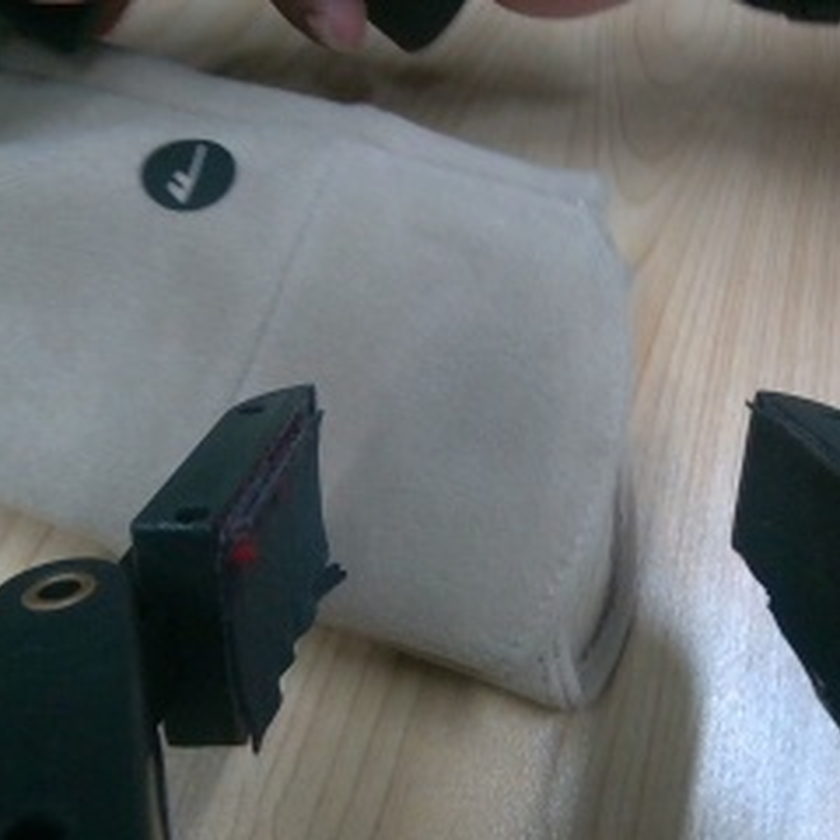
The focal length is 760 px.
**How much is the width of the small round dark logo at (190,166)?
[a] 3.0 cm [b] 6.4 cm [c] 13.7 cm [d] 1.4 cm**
[d]

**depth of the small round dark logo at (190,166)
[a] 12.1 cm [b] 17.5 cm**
[a]

